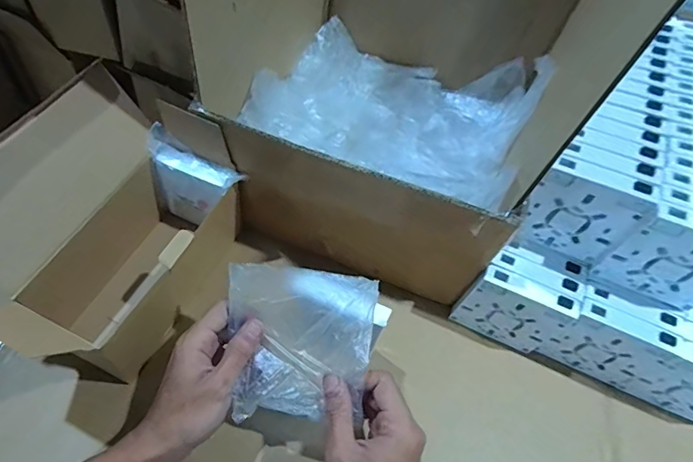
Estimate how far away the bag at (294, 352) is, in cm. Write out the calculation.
Edge pixels: (302, 268), (302, 418)
True size ≈ 12.0 cm
Size in the image = 418 - 268 = 150 px
Focal length ≈ 440 px
Depth = focal length · true size / size in the image = 440 · 12.0 / 150 = 35.2 cm
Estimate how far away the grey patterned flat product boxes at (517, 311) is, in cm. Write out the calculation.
Edge pixels: (469, 289), (563, 337)
True size ≈ 10.4 cm
Size in the image = √((563 - 469)² + (337 - 289)²) = 106 px
Depth = focal length · true size / size in the image = 440 · 10.4 / 106 = 43.2 cm
